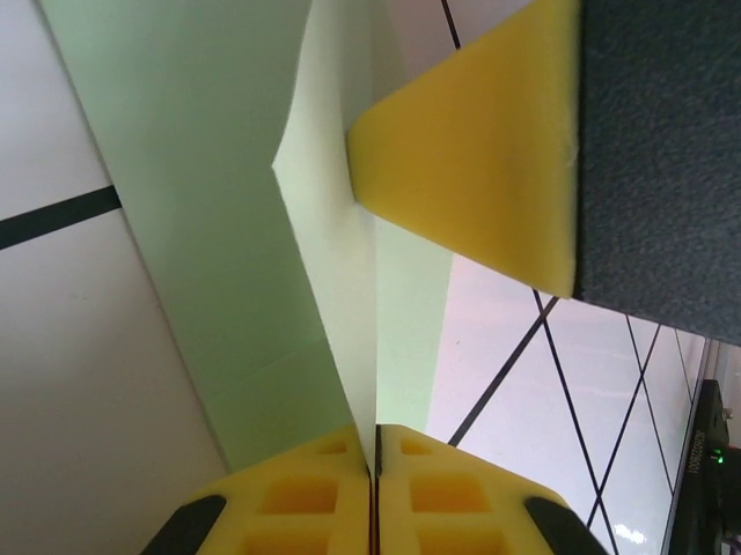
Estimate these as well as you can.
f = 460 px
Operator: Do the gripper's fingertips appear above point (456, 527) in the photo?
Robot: Yes.
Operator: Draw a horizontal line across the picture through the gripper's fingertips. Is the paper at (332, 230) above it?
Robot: Yes.
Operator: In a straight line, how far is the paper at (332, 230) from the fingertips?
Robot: The fingertips are 4.7 cm from the paper at (332, 230).
